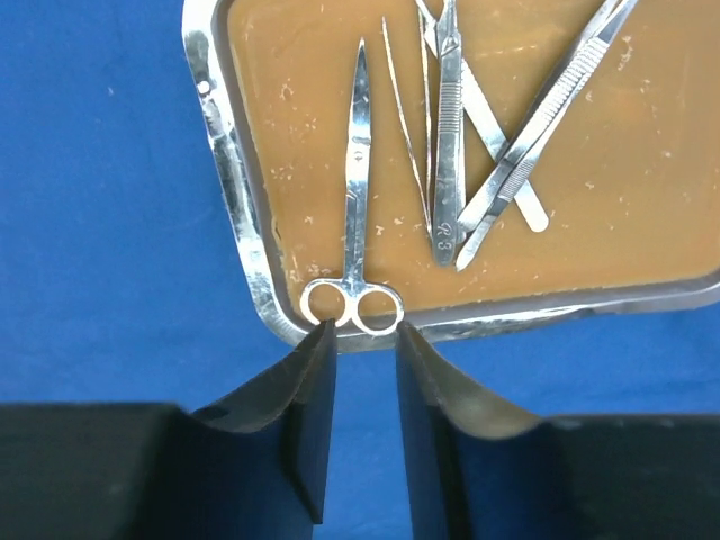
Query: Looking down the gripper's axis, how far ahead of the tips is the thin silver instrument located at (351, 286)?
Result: around 6.0 cm
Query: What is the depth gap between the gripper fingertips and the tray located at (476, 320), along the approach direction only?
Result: around 4.9 cm
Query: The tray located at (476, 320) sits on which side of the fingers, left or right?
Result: right
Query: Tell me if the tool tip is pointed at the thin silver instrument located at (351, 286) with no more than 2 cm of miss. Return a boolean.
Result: false
